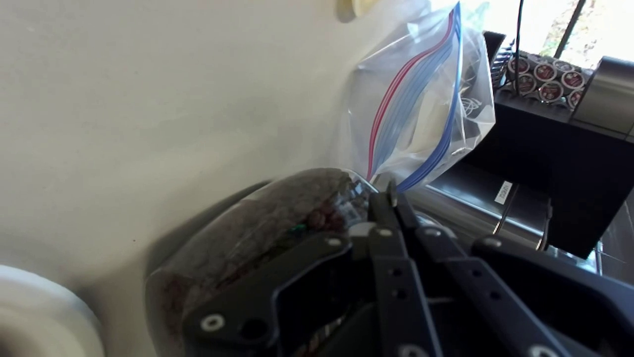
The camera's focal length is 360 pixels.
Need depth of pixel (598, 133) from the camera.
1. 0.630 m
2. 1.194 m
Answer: 1
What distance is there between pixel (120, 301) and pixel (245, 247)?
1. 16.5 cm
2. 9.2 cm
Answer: 2
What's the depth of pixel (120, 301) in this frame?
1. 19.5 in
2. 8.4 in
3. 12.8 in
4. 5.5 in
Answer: 2
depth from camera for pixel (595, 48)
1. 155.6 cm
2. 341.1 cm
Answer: 2
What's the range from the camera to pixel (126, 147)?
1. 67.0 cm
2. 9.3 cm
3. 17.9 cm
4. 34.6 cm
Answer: 3
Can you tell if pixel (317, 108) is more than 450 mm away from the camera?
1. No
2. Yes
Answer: 1
